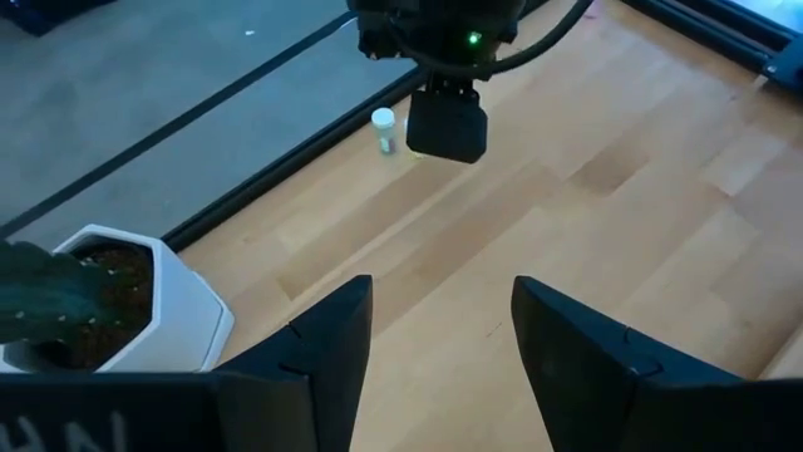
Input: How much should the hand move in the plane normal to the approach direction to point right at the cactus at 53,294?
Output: left 26.4cm / down 8.7cm
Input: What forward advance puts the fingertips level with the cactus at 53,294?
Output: 15.8cm
